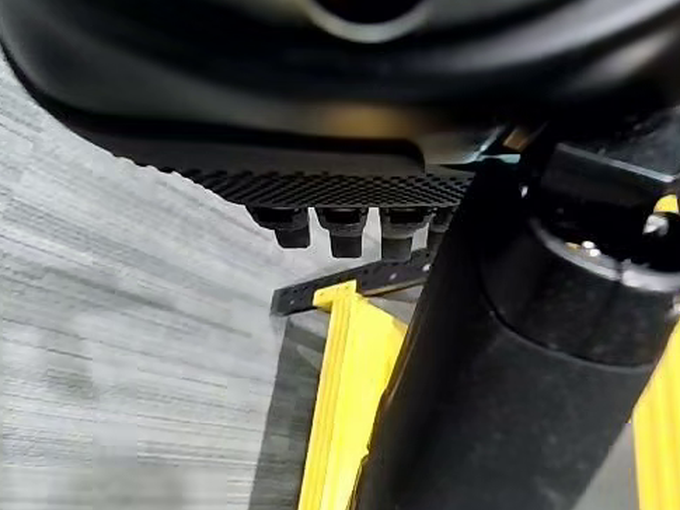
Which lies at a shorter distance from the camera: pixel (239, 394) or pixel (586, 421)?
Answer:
pixel (586, 421)
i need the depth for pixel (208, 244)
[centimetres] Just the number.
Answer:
71.8
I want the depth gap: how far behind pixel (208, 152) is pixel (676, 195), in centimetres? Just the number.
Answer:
31.9
